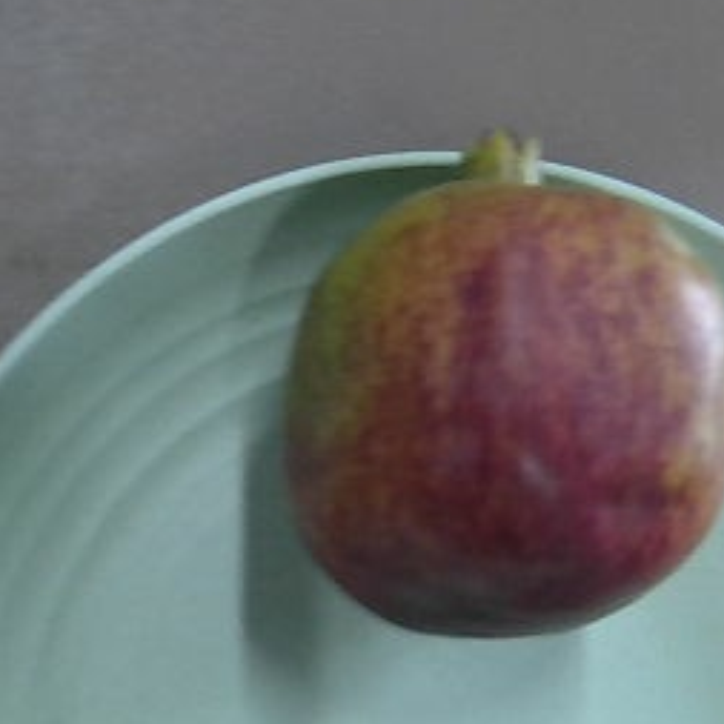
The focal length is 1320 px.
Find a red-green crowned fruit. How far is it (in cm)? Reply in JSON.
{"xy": [516, 393], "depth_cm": 19.5}
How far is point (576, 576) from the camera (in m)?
0.20
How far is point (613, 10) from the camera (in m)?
0.30
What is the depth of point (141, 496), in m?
0.25
